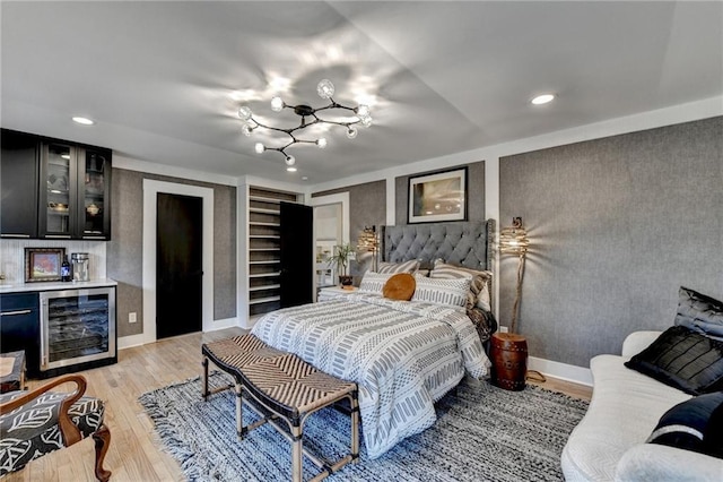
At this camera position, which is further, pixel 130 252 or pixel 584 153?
pixel 130 252

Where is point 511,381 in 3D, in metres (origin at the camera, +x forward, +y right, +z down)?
(2.81, 1.35, 1.27)

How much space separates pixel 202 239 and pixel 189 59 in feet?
11.2

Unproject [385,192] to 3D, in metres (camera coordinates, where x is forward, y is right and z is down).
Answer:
(4.58, 0.36, -0.71)

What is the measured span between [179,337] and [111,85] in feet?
11.5

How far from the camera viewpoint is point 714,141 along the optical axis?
7.88 ft

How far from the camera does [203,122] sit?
2848 mm

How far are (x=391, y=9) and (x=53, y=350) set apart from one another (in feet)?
14.1

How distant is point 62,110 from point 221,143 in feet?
4.15

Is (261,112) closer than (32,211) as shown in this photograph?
Yes

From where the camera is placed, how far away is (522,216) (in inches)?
131

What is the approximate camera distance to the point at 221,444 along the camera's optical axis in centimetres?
205

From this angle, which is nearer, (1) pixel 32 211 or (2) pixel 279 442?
(2) pixel 279 442

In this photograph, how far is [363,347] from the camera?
2057 mm

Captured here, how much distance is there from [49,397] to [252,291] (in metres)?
3.78

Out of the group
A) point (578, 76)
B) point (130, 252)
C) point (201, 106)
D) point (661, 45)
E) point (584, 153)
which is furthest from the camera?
point (130, 252)

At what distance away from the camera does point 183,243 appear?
4.64 m

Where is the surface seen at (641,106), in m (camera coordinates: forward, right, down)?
(2.54, 2.28, -1.09)

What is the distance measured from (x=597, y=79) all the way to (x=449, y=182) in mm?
1890

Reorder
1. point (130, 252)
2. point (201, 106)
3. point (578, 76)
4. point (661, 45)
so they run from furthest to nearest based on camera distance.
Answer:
point (130, 252), point (201, 106), point (578, 76), point (661, 45)

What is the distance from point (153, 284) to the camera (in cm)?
429

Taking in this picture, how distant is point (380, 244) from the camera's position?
4570 mm

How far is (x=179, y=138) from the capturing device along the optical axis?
3277 millimetres
